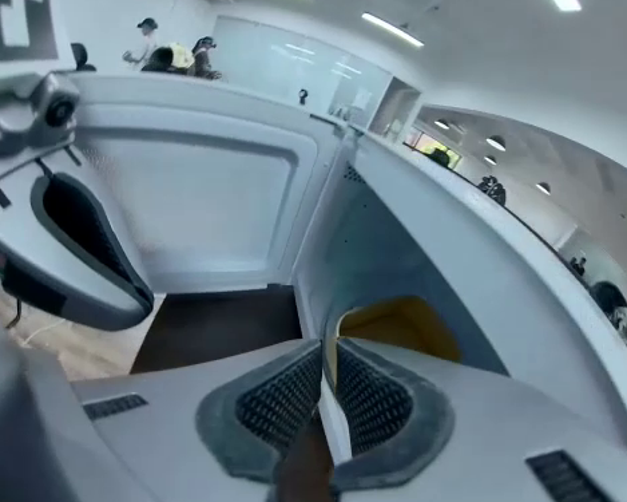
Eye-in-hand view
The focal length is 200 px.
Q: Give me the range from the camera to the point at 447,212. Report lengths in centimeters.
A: 8.7 cm
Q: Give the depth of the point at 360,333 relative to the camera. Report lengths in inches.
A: 10.0 in
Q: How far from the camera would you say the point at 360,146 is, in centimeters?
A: 16.3 cm
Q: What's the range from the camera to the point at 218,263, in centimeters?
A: 25.0 cm
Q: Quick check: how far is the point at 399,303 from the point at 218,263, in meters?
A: 0.243 m
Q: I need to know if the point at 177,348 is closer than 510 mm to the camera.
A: yes
